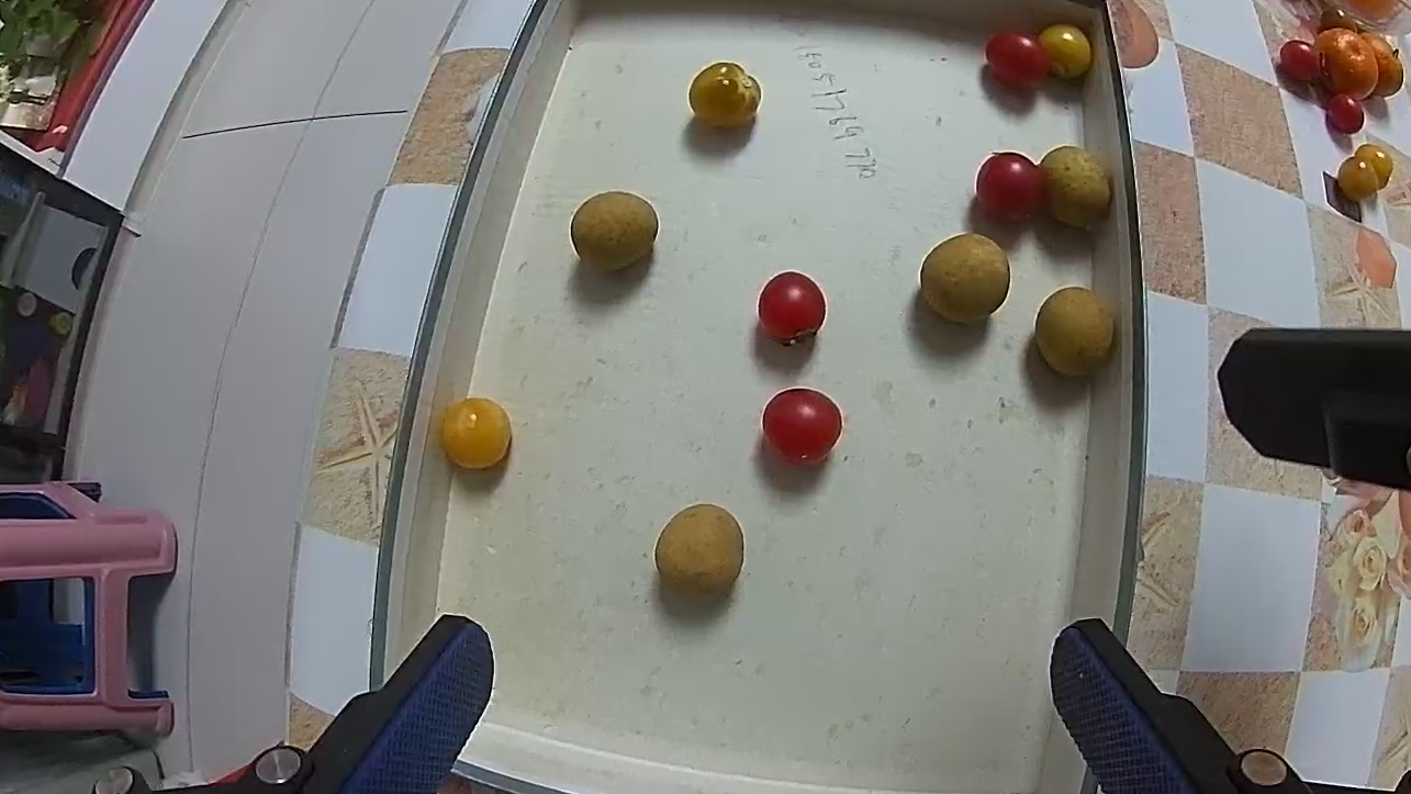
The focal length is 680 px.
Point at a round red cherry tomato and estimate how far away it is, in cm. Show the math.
Pixel: (803, 423)
Edge pixels: (765, 407), (835, 442)
Size in pixels = √((835 - 765)² + (442 - 407)²) = 78 px
Actual size ≈ 2.2 cm
Distance from the camera = focal length · actual size / size in pixels = 680 · 2.2 / 78 = 19.2 cm
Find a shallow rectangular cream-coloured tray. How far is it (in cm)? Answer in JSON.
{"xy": [863, 701], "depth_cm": 19.1}
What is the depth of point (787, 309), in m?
0.192
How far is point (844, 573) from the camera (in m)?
0.197
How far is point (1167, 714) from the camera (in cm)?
7.6
